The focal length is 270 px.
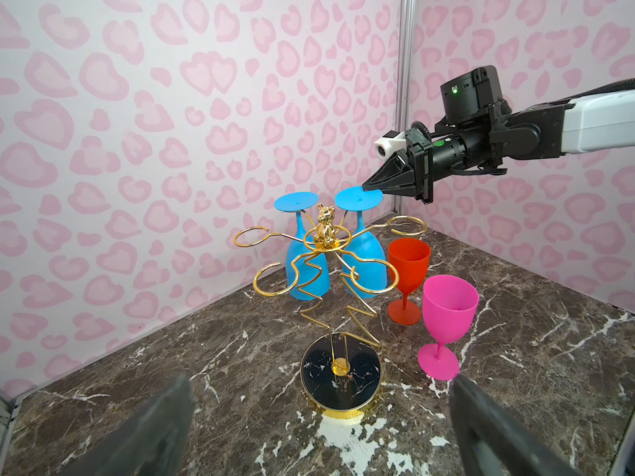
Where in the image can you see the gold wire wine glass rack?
(341, 373)

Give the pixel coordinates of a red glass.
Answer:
[408, 264]

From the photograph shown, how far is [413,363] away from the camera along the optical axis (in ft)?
1.722

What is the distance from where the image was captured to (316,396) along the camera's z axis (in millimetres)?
471

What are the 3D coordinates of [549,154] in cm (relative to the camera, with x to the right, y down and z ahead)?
(28.8, -9.6, 33.0)

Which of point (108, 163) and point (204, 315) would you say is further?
point (204, 315)

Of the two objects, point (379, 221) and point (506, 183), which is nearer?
point (506, 183)

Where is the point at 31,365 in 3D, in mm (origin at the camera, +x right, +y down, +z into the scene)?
(-610, 255, 569)

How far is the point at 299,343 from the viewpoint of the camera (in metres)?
0.591

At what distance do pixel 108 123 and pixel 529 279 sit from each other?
100.1cm

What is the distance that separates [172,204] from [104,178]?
0.130m

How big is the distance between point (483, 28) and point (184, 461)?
1.074 meters

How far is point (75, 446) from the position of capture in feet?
1.515

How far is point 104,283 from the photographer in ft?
1.959

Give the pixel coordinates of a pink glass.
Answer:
(448,308)

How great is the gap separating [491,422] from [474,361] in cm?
54.1

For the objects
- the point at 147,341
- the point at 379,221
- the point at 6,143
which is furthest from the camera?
the point at 379,221

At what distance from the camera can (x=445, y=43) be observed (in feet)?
2.474

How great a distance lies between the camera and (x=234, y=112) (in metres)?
0.638

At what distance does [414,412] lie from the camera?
45.1cm
